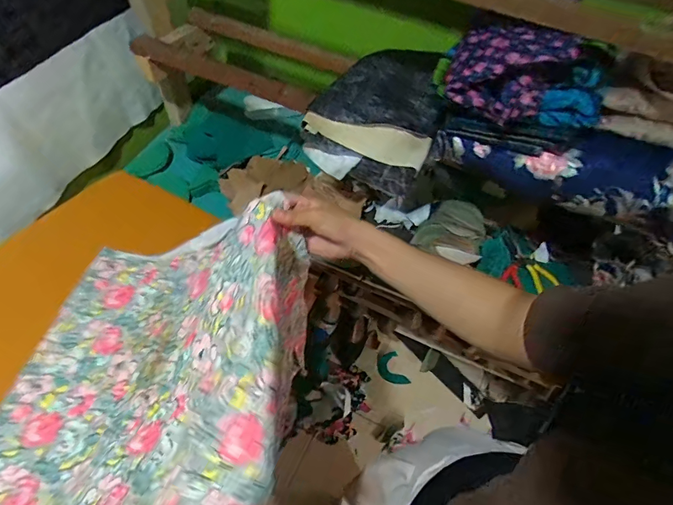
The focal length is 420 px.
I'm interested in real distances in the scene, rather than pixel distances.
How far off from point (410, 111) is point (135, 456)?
0.620 metres

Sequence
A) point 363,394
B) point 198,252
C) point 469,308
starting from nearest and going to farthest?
point 469,308, point 198,252, point 363,394

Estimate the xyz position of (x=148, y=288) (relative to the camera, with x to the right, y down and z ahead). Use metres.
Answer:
(-0.287, 0.055, 0.637)

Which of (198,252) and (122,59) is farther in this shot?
(122,59)

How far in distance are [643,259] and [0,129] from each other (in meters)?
1.206

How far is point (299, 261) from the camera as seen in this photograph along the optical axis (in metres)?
0.531

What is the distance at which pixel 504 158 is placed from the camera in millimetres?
590

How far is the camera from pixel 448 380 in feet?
4.223

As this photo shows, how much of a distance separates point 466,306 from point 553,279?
1.498 feet

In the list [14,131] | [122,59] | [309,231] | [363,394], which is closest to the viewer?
[309,231]

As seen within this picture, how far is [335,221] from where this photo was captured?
478mm

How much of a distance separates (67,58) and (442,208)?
745 mm

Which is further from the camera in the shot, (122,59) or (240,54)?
(240,54)

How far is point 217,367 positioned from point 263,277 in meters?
0.111

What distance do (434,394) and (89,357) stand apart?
3.251 feet

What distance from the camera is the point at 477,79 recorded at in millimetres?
518

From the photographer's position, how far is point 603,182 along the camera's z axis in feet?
1.833

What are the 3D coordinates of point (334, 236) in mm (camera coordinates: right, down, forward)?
(-3, -19, 483)

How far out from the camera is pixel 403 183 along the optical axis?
27.48 inches

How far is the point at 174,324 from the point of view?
56.2 cm

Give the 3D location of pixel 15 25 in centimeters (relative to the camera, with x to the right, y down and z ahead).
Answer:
(-50.7, -35.8, 65.6)

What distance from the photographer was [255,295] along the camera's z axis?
430 millimetres
